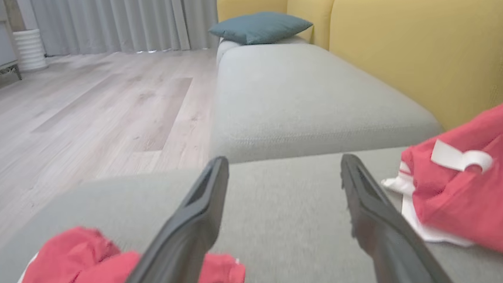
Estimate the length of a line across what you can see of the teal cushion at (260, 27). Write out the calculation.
Real size ≈ 64.6 cm
Endpoints: (209, 30), (312, 25)
Size in the image = √((312 - 209)² + (30 - 25)²) = 103 px
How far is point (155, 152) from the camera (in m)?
1.226
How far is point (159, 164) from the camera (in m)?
1.145
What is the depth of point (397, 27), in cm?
92.8
